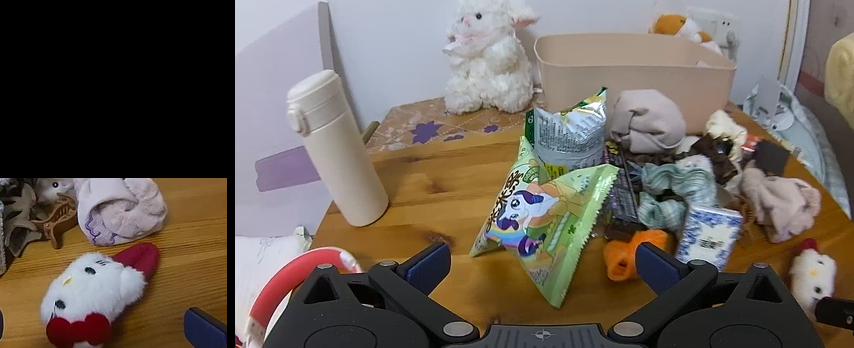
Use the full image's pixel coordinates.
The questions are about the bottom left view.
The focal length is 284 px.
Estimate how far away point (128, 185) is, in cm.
23.1
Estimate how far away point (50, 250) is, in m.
0.270
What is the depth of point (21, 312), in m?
0.226
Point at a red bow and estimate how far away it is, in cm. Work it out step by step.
Position in the image: (93, 328)
Opposite edges: (46, 335), (110, 328)
Apparent span = √((110 − 46)² + (335 − 328)²) = 64 px
Physical span ≈ 4.0 cm
Depth = focal length × physical span / apparent span = 284 × 4.0 / 64 = 17.8 cm
